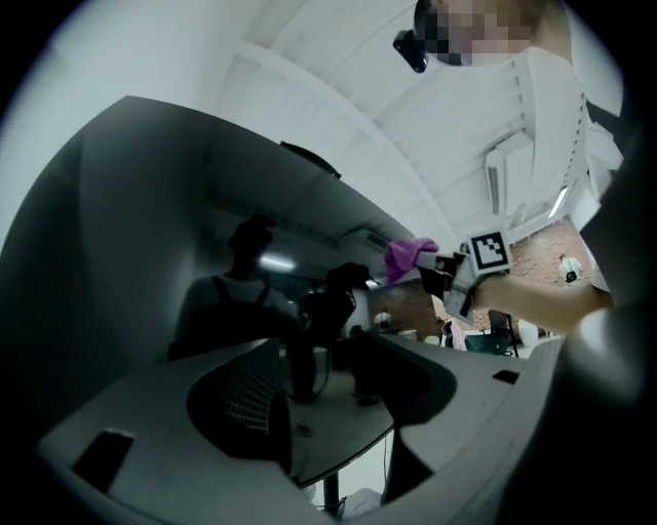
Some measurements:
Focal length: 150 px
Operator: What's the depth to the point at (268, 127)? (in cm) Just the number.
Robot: 110.3
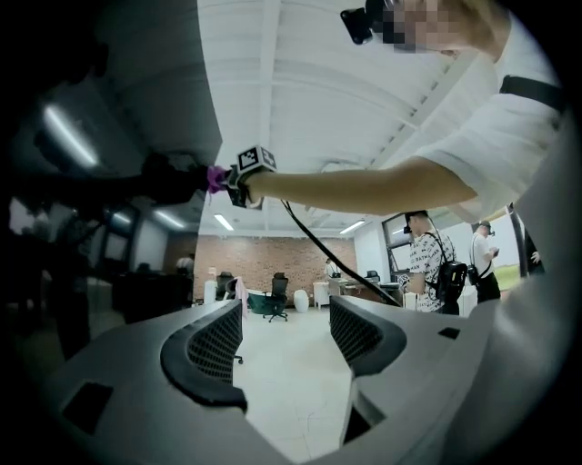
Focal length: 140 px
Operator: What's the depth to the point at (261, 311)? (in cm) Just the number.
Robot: 321.7
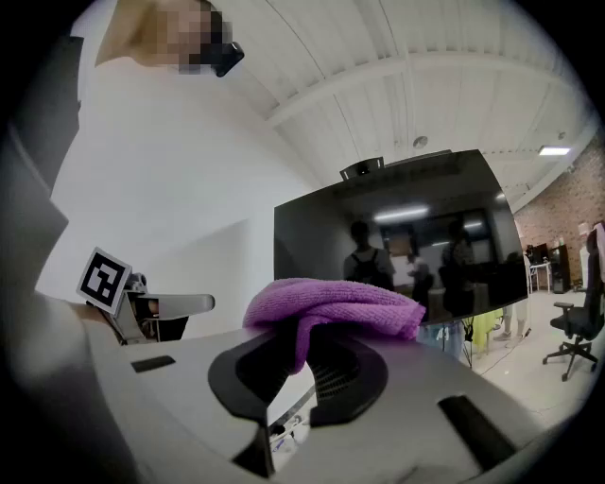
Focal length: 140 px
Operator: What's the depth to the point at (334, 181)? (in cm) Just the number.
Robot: 238.7
